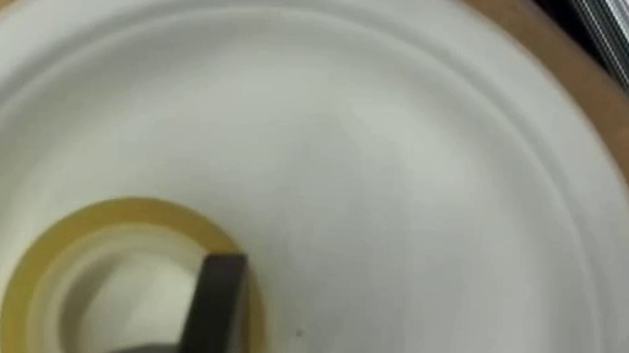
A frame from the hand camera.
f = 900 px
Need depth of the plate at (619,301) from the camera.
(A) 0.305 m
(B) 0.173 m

(B) 0.173 m

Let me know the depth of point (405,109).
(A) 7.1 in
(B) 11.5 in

(A) 7.1 in

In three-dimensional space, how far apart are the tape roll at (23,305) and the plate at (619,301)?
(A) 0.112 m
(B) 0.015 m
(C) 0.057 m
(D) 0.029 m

(A) 0.112 m

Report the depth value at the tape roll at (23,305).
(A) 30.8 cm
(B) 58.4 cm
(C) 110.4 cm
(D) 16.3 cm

(D) 16.3 cm

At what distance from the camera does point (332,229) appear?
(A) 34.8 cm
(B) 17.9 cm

(B) 17.9 cm

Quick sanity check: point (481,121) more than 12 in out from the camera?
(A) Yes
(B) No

(B) No

